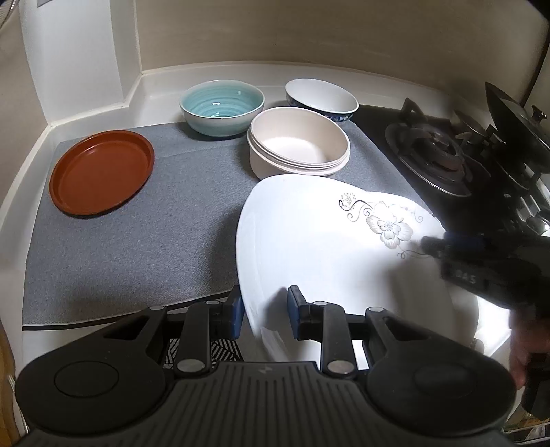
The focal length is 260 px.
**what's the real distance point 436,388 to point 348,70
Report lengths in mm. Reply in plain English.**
Just about 632 millimeters.

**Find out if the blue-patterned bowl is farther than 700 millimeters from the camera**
Nope

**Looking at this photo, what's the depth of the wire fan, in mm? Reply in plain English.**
This photo doesn't show any wire fan.

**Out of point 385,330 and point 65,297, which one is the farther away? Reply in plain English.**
The farther one is point 65,297.

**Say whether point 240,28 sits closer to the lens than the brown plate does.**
Nope

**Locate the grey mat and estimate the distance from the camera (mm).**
131,248, 233 millimeters

